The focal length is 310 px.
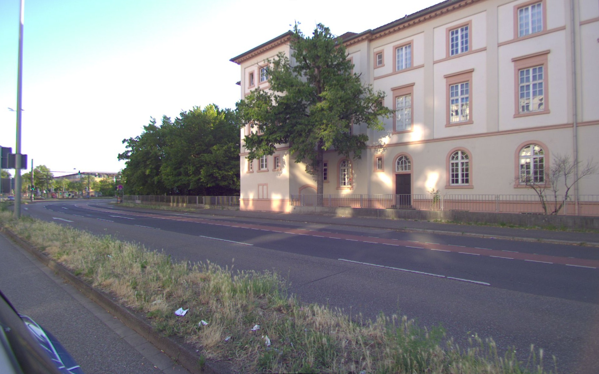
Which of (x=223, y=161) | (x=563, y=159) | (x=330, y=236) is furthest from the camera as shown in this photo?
(x=223, y=161)

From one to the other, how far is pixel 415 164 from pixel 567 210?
8009 millimetres

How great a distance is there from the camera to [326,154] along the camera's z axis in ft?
82.5

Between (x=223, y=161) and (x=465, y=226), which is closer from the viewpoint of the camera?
(x=465, y=226)

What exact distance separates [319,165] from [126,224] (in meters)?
12.5

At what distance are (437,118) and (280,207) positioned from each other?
40.0 ft

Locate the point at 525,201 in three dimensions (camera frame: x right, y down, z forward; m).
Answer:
(12.27, 0.79, 16.55)

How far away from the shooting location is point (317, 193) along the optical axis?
2509 cm

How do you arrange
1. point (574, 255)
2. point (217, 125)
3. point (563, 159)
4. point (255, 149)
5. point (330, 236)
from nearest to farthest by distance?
point (574, 255), point (330, 236), point (563, 159), point (255, 149), point (217, 125)

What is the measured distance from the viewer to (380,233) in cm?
1276

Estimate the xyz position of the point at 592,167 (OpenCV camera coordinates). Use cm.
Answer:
(1425, -86, 1491)

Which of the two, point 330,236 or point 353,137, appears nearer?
point 330,236

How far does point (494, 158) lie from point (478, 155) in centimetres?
83

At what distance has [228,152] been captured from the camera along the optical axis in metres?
32.3

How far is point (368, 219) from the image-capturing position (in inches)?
694

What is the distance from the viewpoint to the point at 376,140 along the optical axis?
22.7 metres

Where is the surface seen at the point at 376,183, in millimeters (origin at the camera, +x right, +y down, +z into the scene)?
(5912, -189, 22613)

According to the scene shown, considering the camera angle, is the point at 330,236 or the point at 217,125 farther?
the point at 217,125

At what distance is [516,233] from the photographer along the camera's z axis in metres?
11.7

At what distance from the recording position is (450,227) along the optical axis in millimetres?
13746

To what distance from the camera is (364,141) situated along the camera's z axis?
2278cm

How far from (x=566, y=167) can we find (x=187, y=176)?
96.3 ft

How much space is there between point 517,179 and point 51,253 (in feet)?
66.1
